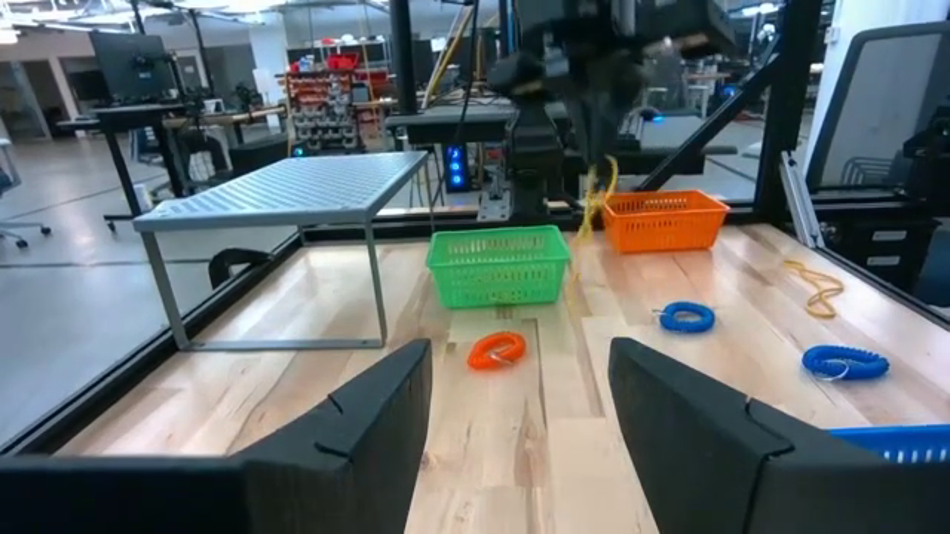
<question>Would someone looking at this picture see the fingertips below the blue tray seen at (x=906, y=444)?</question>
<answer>no</answer>
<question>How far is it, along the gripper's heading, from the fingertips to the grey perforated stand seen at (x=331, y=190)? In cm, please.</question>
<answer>38 cm</answer>
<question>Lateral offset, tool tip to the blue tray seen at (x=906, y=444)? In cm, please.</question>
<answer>20 cm to the right</answer>
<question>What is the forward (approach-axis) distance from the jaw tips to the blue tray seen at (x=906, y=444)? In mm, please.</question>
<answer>96 mm</answer>
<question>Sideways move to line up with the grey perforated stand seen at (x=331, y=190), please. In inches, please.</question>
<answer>6 in to the left</answer>
